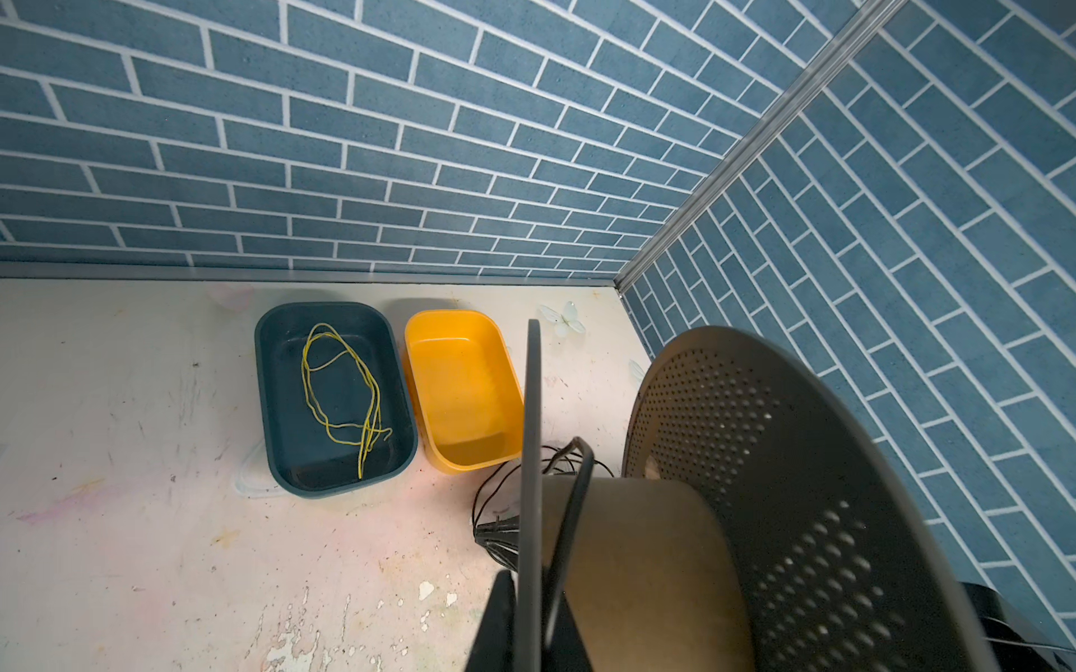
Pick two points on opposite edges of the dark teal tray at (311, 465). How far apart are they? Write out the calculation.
Real span: about 24.2 cm
Edge pixels: (321, 302), (348, 490)
Span in the image = sqrt((348 - 321)^2 + (490 - 302)^2) = 190 px
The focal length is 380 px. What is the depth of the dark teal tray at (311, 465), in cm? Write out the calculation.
Distance from the camera = focal length * real span / span in the image = 380 * 24.2 / 190 = 48.4 cm
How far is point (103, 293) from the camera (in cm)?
46.8
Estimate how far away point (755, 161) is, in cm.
73.8
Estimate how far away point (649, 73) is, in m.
0.538
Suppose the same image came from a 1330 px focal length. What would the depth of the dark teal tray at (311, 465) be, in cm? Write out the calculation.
Distance from the camera = focal length * real span / span in the image = 1330 * 24.2 / 190 = 169.4 cm
